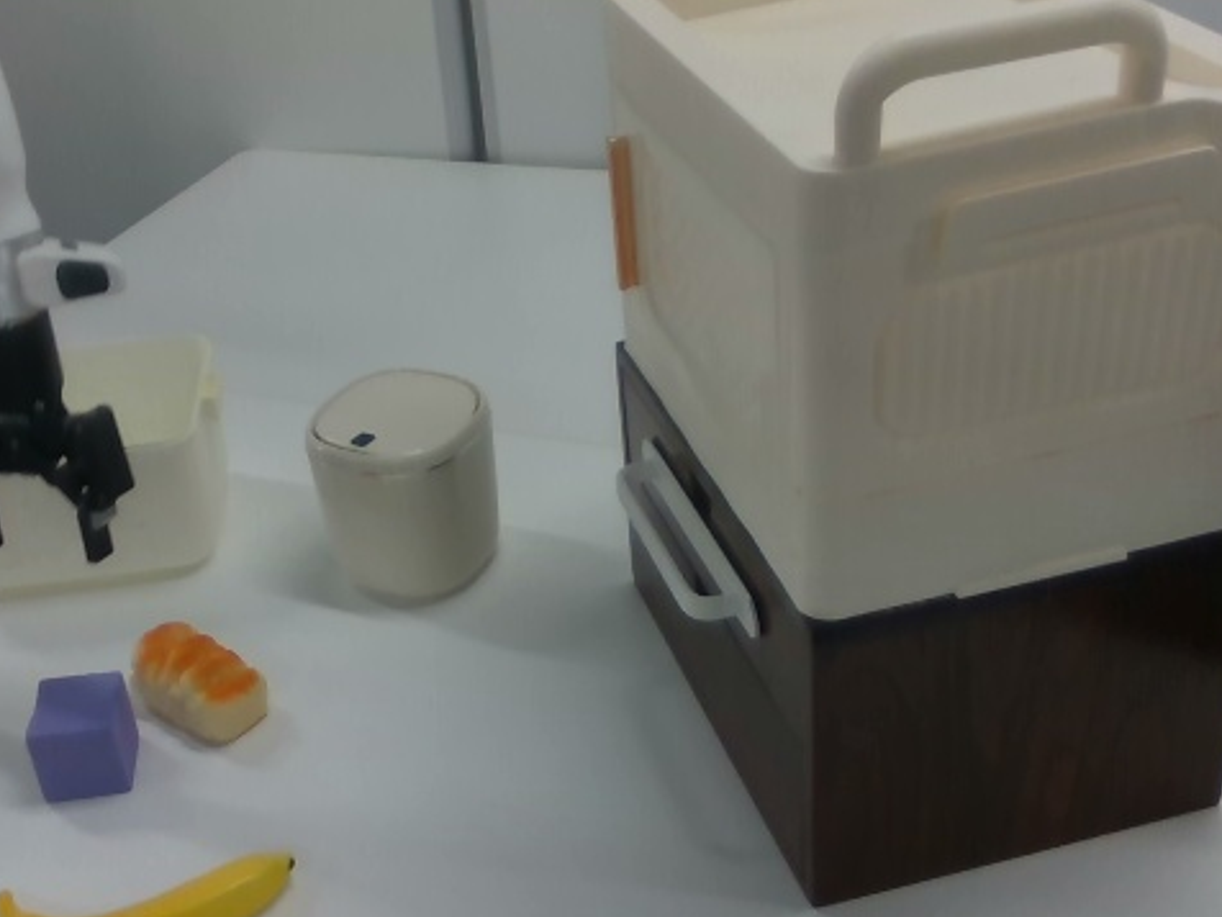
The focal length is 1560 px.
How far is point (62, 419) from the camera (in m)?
0.99
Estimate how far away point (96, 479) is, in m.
0.99
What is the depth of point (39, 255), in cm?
95.1
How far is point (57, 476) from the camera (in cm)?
99.4
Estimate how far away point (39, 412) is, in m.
0.99
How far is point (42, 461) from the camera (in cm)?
99.3
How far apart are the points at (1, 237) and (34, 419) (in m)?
0.12
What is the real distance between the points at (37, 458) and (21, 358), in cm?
6.7
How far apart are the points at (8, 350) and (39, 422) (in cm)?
5.2
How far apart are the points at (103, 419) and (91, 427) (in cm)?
1.4
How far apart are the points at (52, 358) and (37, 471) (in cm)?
7.3
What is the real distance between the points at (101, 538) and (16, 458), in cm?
7.5
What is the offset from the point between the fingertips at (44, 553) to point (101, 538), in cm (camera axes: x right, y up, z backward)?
4.6, 1.1, 3.6
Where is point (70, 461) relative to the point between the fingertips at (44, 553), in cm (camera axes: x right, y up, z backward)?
2.3, 6.1, 2.7
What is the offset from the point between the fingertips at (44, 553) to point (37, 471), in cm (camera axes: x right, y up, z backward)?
0.7, 5.4, 5.0
